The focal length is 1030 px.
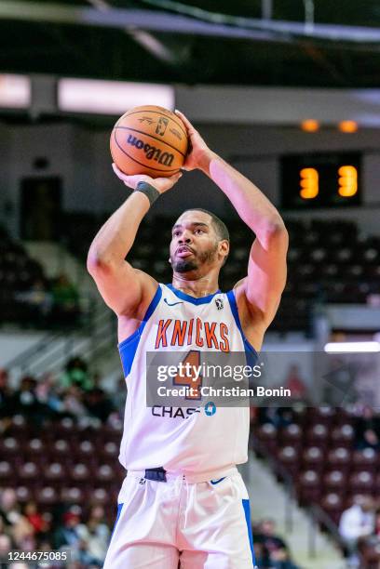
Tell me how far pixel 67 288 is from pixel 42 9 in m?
5.35

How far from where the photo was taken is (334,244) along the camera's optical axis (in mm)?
18203

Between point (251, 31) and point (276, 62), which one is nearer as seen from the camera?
point (251, 31)

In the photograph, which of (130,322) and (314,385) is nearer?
(130,322)

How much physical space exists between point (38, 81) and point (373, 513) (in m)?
7.16

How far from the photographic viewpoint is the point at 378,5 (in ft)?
46.5

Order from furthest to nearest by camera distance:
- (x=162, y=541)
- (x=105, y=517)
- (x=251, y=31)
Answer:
1. (x=251, y=31)
2. (x=105, y=517)
3. (x=162, y=541)

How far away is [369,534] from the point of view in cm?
1057

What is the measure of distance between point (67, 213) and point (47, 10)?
751cm

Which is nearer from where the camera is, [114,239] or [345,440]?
[114,239]

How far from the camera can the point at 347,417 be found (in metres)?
13.6

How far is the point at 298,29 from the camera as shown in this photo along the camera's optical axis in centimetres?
1289

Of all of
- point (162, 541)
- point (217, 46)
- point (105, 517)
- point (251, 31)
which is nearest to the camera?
point (162, 541)

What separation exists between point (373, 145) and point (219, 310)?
657 inches

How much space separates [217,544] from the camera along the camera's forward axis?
3.52m

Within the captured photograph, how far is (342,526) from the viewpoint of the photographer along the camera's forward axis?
11172 mm

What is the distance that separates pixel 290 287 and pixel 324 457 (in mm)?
4428

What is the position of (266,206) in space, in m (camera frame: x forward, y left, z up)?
(3.69, -0.28, 0.28)

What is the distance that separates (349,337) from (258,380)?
481 inches

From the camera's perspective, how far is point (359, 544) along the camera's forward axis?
10.0m

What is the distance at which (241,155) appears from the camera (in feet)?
67.3

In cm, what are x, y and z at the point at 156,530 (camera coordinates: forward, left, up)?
(353, 11, -85)

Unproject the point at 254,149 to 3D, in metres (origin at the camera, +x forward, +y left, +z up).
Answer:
(20.59, -1.30, 2.72)
